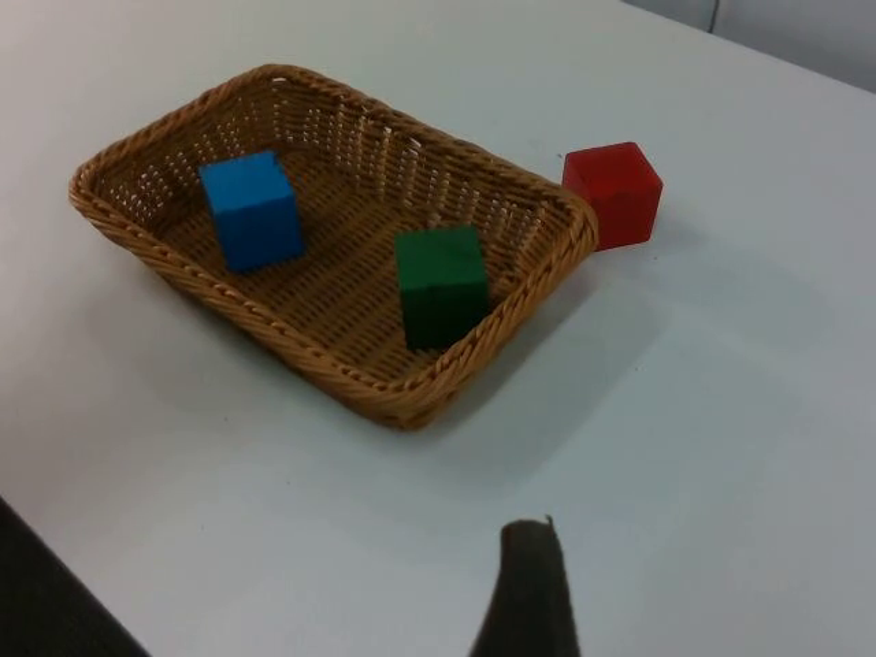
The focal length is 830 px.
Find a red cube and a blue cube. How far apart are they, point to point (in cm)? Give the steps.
Red cube: pixel (615, 192), depth ≈ 52.7 cm
Blue cube: pixel (249, 208), depth ≈ 50.7 cm
Offset across the image ≈ 22.6 cm
Depth offset = 52.7 - 50.7 = 2.0 cm
Total distance = sqrt(offset across the image^2 + depth offset^2) = sqrt(22.6^2 + 2.0^2) = 22.7 cm
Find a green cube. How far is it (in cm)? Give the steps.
Location: (441, 284)
Opposite edges: (399, 293), (488, 283)
Size in pixels = sqrt((488 - 399)^2 + (293 - 283)^2) = 90 px
Physical size ≈ 4.9 cm
Depth = focal length * physical size / size in pixels = 830 * 4.9 / 90 = 45.2 cm
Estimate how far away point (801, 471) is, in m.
0.446
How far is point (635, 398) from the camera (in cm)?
47.9
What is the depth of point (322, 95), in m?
0.587
